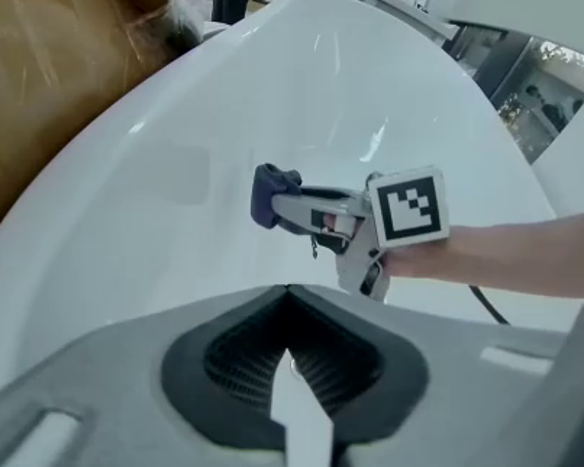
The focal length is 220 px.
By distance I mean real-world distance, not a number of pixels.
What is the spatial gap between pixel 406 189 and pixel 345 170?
24.51 inches

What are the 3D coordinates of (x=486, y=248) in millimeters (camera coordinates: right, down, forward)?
(180, 23, 169)

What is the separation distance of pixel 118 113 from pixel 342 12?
2.820 ft

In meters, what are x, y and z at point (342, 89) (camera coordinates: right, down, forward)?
(0.189, -0.511, 0.660)

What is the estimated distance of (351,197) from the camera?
0.848 ft

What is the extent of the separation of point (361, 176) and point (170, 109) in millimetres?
755

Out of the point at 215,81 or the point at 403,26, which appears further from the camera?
the point at 403,26

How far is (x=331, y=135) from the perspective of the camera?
2.436ft

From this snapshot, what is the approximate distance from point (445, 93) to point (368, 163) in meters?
0.38

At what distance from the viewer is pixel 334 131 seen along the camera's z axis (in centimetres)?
73.7

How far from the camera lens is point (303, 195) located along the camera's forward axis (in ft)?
0.95

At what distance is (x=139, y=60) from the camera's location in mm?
113

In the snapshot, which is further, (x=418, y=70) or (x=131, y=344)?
(x=418, y=70)

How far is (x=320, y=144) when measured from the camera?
74.8cm

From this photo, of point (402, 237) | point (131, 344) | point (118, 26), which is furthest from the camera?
point (402, 237)

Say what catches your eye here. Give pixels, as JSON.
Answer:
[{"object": "tub", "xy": [189, 179]}]

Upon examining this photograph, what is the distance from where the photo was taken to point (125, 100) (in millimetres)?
85

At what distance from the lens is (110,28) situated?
0.255 ft
